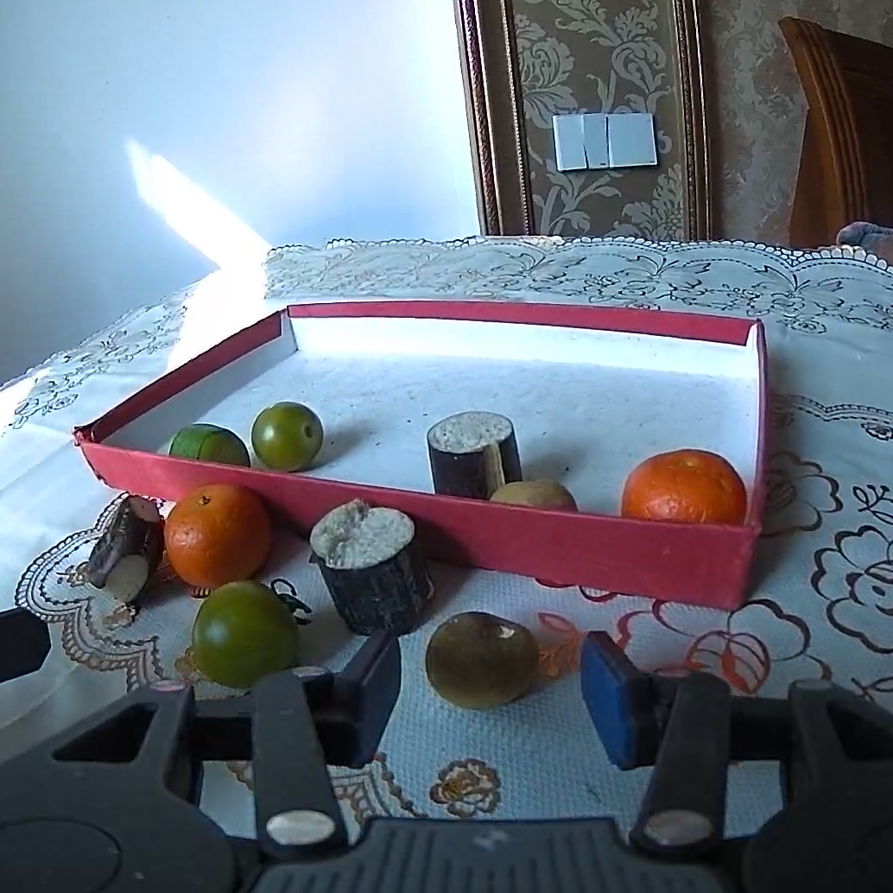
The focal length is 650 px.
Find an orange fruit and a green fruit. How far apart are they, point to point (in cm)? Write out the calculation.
Orange fruit: pixel (693, 487), depth ~ 20.3 cm
Green fruit: pixel (242, 631), depth ~ 17.9 cm
Difference in the image plane ~ 14.6 cm
Depth difference = 20.3 - 17.9 = 2.4 cm
Distance = sqrt(difference in the image plane**2 + depth difference**2) = sqrt(14.6**2 + 2.4**2) = 14.8 cm
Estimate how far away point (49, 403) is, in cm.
44.4
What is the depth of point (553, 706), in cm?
17.6
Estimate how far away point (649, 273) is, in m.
0.521
